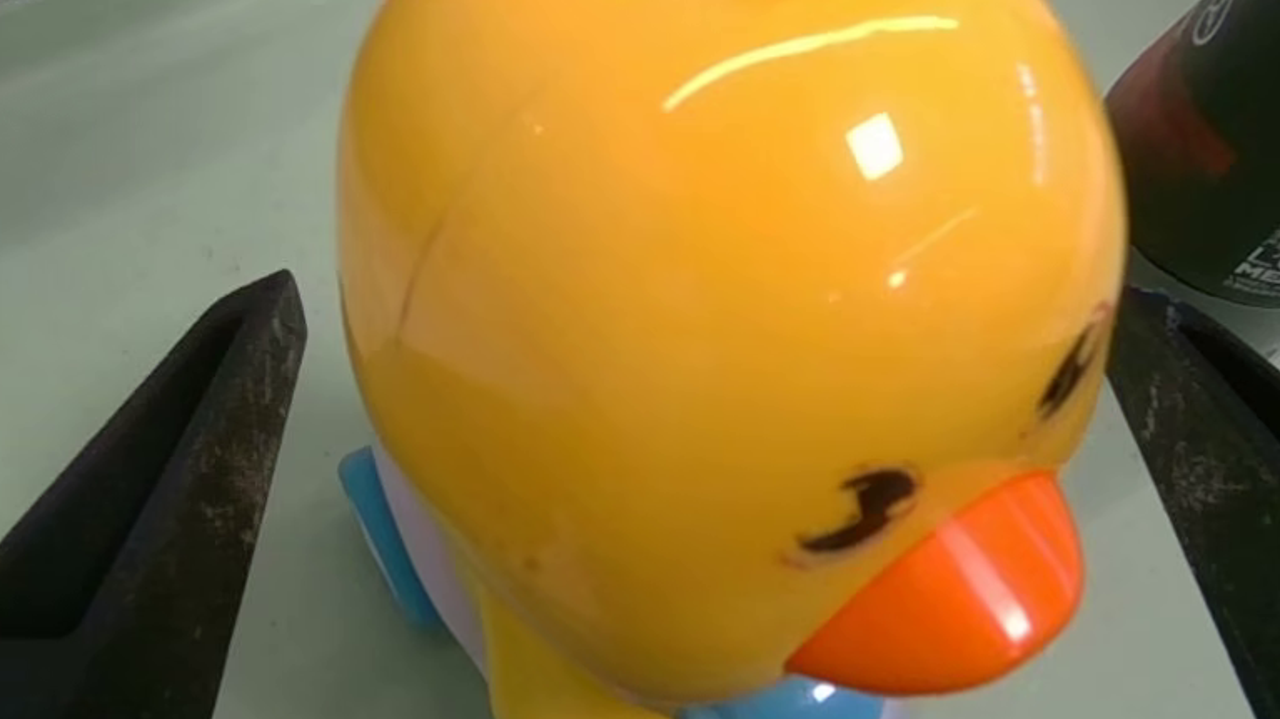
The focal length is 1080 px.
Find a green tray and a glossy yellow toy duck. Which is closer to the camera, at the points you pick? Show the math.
Green tray: pixel (55, 167), depth ~ 18.6 cm
Glossy yellow toy duck: pixel (738, 234), depth ~ 5.2 cm
Depths: 5.2 < 18.6
Closer to the camera: glossy yellow toy duck
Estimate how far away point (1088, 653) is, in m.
0.157
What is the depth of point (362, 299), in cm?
6.6
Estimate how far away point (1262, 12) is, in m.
0.125
